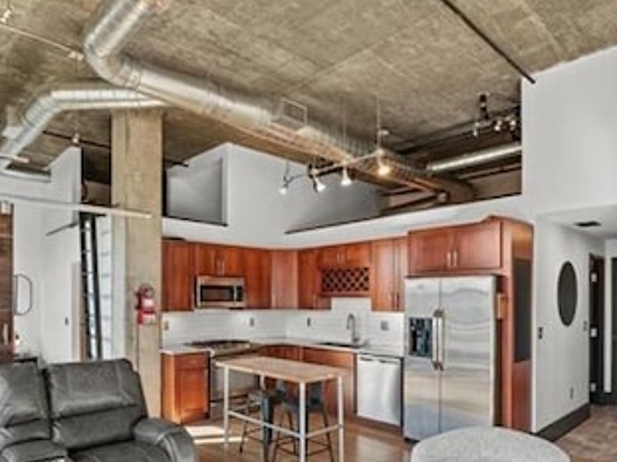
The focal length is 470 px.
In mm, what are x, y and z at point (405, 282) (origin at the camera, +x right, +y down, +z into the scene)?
(1076, 625, 5301)

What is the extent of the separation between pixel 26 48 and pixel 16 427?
3362 mm

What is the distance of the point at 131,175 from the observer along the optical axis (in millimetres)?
5120

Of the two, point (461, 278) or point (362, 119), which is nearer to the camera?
point (461, 278)

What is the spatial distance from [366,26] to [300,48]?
61cm

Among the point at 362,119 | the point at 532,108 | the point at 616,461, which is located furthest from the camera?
the point at 362,119

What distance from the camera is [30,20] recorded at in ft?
13.1

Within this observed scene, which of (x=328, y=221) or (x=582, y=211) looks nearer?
(x=582, y=211)

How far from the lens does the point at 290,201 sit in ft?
26.0

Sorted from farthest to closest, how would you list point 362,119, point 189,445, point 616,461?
point 362,119 > point 616,461 > point 189,445

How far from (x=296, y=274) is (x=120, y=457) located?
183 inches

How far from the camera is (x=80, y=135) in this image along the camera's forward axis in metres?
6.46

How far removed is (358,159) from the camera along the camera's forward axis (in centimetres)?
581

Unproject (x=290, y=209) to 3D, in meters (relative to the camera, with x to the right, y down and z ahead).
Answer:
(-0.32, -0.29, 7.92)

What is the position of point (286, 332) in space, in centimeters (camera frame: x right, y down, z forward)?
(-38, 172, 757)

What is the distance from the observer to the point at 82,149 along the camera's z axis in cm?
687

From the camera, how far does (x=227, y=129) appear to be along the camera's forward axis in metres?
6.48

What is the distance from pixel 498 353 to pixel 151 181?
4.04 metres

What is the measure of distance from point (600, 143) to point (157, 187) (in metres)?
4.41

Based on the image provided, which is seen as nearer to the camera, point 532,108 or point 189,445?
point 189,445

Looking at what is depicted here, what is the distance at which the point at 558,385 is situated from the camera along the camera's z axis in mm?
5250

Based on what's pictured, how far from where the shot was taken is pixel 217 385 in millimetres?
6097

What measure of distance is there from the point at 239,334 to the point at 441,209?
3464 millimetres
